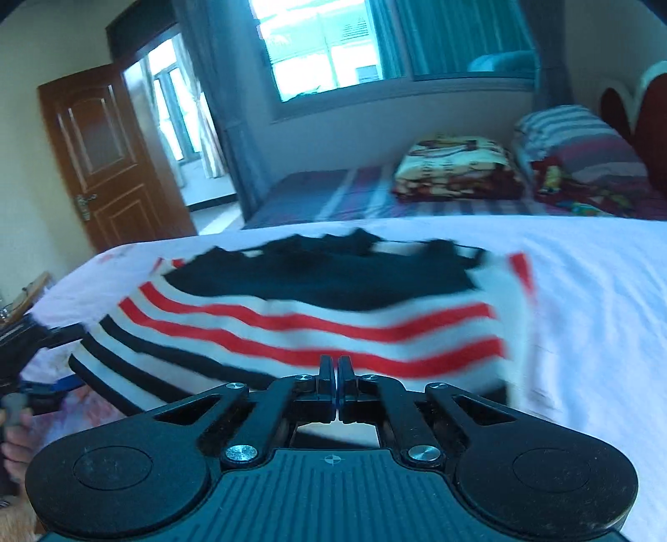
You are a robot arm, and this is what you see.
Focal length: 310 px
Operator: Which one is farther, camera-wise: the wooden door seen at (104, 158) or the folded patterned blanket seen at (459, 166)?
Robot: wooden door
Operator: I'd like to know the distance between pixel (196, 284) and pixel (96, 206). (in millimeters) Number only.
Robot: 1881
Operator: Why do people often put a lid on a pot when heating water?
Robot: A lid traps heat so the water boils faster.
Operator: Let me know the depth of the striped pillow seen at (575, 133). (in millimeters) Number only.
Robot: 800
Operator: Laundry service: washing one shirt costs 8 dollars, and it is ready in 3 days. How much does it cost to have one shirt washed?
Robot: Washing one shirt costs 8 dollars.
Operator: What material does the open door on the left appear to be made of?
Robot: The door appears to be made of wood.
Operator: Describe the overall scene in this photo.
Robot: The photo shows a bedroom with a striped garment spread out on a pale sheet in the foreground, just beyond a black gripper. Behind it is another sleeping area with a striped cover, folded bedding and a pillow beneath a window. An open brown door on the left leads to another bright space.
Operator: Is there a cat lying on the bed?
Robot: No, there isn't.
